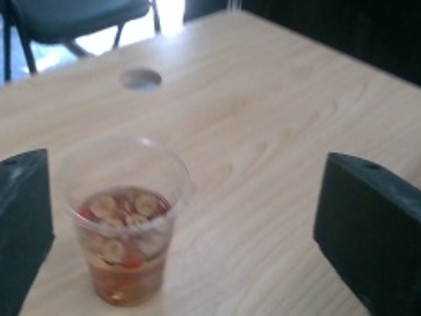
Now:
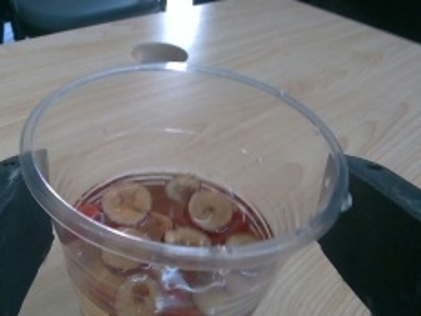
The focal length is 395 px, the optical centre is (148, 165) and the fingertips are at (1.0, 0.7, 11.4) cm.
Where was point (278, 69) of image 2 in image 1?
[228, 87]
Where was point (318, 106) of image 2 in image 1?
[251, 118]
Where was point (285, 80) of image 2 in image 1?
[232, 97]
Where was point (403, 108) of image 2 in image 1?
[315, 115]
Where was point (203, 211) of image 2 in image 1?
[143, 206]
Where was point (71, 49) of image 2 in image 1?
[74, 79]
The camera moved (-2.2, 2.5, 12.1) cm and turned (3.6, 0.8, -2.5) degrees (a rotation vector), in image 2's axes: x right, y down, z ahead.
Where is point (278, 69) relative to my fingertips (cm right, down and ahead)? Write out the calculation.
In image 1: (228, 87)
Lens distortion: small
With the camera's turn undone = (228, 87) rotated by (-3.6, -0.8, 2.5) degrees = (224, 116)
Shift in x = 224 - 278 = -54 px
Pixels from centre = 224 - 148 = 76 px
Depth = (focal length × move right - pixels from centre × move ahead) / shift = (395 × (-2.2) - 76 × 12.1) / (-54) = (-869 - 919.6) / (-54) = -1788.6 / (-54) = 33.1 cm
Right of the camera = (x - centre x) × depth / focal length = (278 - 148) × 33.1 / 395 = 10.9 cm
Down from the camera = (y - centre y) × depth / focal length = (69 - 165) × 33.1 / 395 = -8.0 cm
Offset = (right, down, depth) - fingertips = (10.9, -8.0, 33.1) - (1.0, 0.7, 11.4) = (9.9, -8.7, 21.7) cm
If I closed now, would that point be between the fingertips? no
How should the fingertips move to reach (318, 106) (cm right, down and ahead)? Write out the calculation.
In image 1: (251, 118)
Lens distortion: small
With the camera's turn undone = (251, 118) rotated by (-3.6, -0.8, 2.5) degrees = (246, 147)
Shift in x = 246 - 318 = -72 px
Pixels from centre = 246 - 148 = 98 px
Depth = (focal length × move right - pixels from centre × move ahead) / shift = (395 × (-2.2) - 98 × 12.1) / (-72) = (-869 - 1185.8) / (-72) = -2054.8 / (-72) = 28.5 cm
Right of the camera = (x - centre x) × depth / focal length = (318 - 148) × 28.5 / 395 = 12.3 cm
Down from the camera = (y - centre y) × depth / focal length = (106 - 165) × 28.5 / 395 = -4.3 cm
Offset = (right, down, depth) - fingertips = (12.3, -4.3, 28.5) - (1.0, 0.7, 11.4) = (11.3, -5.0, 17.1) cm
If I closed now, would that point be between the fingertips? no
